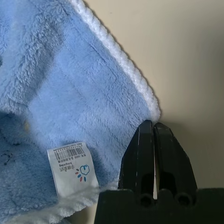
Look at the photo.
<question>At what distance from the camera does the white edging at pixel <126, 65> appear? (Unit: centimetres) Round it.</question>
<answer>11 cm</answer>
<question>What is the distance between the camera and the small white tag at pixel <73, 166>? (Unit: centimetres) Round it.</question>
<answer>11 cm</answer>
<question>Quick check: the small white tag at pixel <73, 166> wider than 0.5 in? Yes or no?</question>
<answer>Yes</answer>
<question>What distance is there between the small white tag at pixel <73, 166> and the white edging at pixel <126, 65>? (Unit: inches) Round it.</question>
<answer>3 in</answer>
